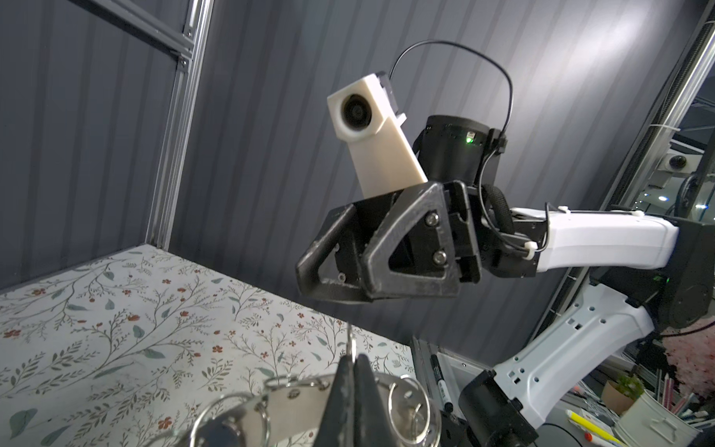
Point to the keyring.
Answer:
(298, 404)

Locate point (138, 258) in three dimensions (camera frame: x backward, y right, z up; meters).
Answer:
(-0.584, -0.495, -0.074)

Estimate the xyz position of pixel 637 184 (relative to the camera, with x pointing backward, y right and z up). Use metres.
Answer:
(-0.575, 0.603, 0.079)

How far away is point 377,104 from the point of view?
166mm

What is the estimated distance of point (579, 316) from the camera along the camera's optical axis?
359 millimetres

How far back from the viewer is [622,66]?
556 millimetres

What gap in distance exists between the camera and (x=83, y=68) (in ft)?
1.393

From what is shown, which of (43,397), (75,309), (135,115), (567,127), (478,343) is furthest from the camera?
(478,343)

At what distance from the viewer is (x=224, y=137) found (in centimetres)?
64.7

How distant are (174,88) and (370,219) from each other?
0.675 metres

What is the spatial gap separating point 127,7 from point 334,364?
707mm

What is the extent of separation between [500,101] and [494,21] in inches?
6.05

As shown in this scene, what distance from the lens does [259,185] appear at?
0.661 meters

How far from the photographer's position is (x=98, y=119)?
0.473 metres

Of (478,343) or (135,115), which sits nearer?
(135,115)

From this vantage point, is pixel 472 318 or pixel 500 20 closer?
pixel 500 20

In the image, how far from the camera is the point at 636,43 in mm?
547

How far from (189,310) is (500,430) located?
0.537m
